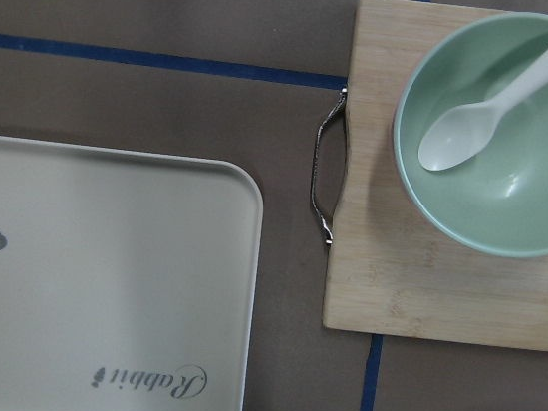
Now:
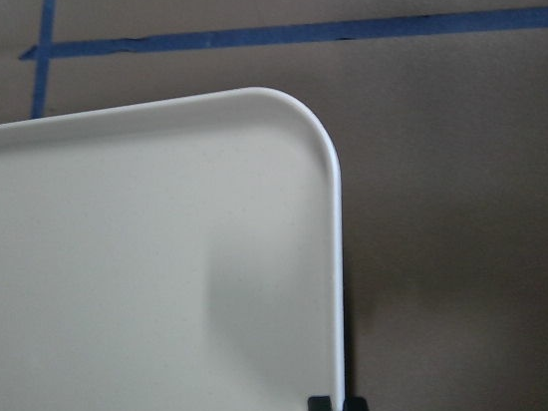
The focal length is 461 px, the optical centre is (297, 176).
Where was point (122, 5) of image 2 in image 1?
out of view
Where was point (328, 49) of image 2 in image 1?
[112, 68]
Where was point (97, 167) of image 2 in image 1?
out of view
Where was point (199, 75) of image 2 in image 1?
[14, 71]
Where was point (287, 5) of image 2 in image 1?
[84, 28]
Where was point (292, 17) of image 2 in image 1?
[88, 38]
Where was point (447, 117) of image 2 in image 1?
[187, 128]
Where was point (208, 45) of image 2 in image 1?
[22, 48]
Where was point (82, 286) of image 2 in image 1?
out of view
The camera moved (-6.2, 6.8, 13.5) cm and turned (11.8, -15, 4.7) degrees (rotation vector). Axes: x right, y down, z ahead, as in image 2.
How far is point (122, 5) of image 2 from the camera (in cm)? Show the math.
In image 1: out of view, so can't triangulate
Depth: about 27.8 cm
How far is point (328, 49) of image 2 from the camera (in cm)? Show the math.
In image 1: (112, 68)
Lens distortion: small
Corrected for the turn = (112, 68) rotated by (-11.8, 15, -4.7) degrees = (241, 178)
Shift in y = 178 - 49 = 129 px
Pixels from centre = 178 - 176 = 2 px
Depth = (focal length * move down - pixels from centre * move ahead) / shift = (461 * 6.8 - 2 * 13.5) / 129 = (3134.8 - 27) / 129 = 3107.8 / 129 = 24.1 cm
